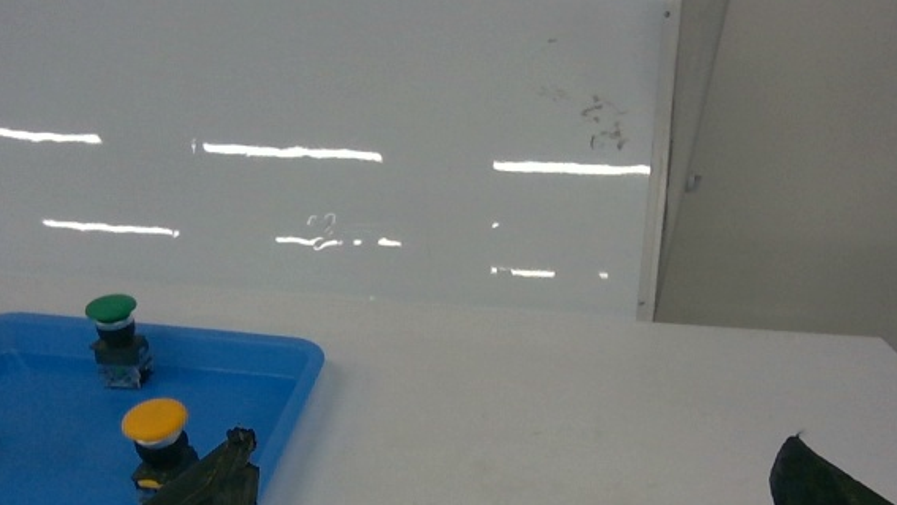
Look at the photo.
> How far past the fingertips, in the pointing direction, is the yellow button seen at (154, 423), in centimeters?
About 23.1 centimeters.
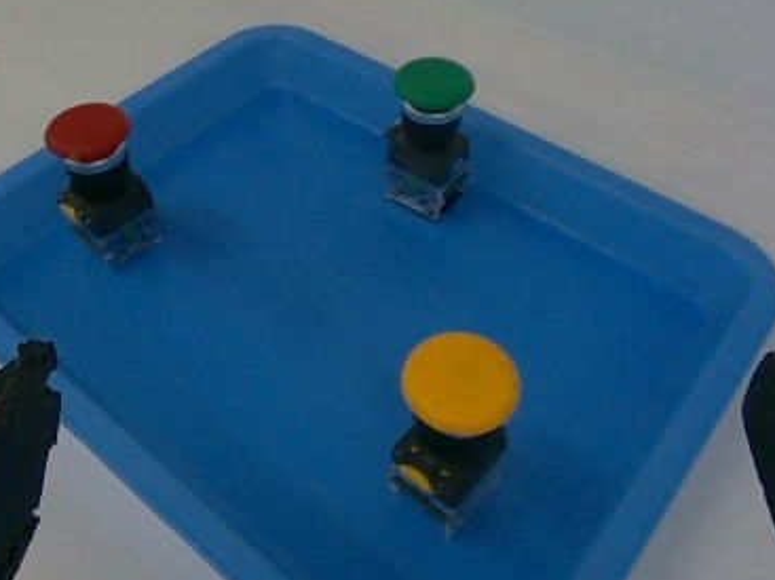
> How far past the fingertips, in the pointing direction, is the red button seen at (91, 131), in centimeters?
About 26.0 centimeters.
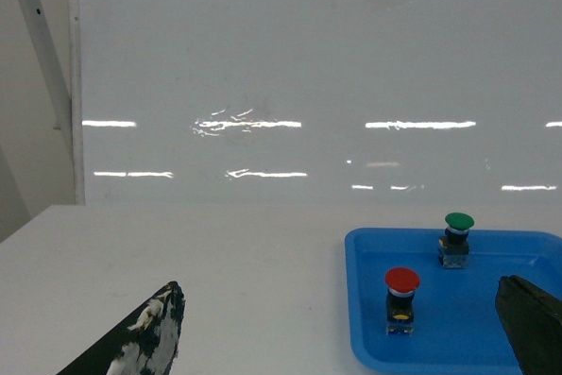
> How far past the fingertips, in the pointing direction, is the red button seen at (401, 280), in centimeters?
About 24.1 centimeters.
